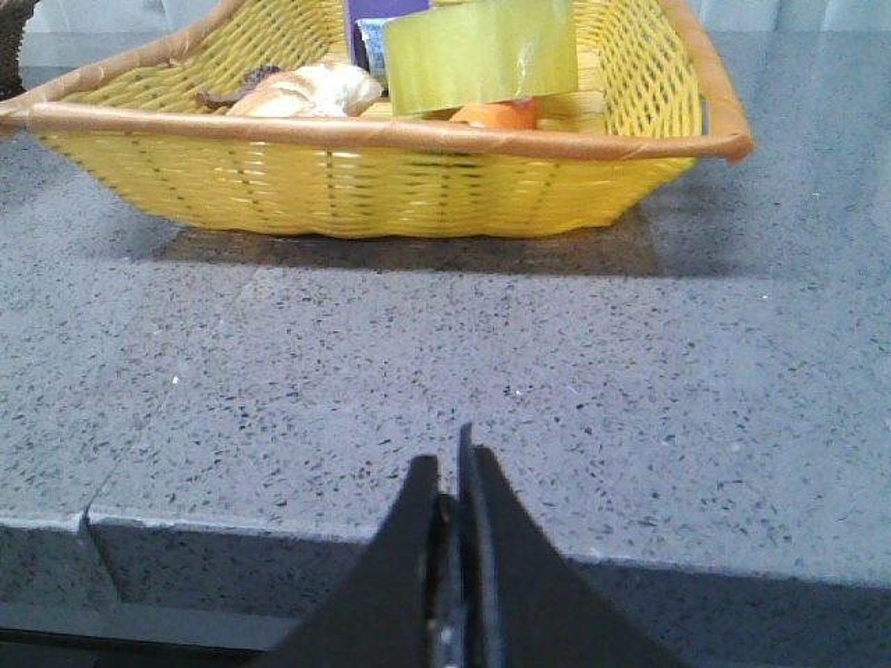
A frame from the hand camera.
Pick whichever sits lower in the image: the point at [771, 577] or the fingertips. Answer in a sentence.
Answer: The point at [771, 577] is lower in the image.
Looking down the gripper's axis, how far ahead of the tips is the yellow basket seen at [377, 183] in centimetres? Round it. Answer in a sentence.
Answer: In the pointing direction, the distance still to close between the jaws and the yellow basket seen at [377, 183] is 18 cm.
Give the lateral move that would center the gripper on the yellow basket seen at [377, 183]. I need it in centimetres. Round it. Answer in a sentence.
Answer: The side offset from the fingertips to the yellow basket seen at [377, 183] works out to 3 cm to the left.
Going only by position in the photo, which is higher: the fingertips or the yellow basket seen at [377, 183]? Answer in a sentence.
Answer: The yellow basket seen at [377, 183] is higher in the photo.
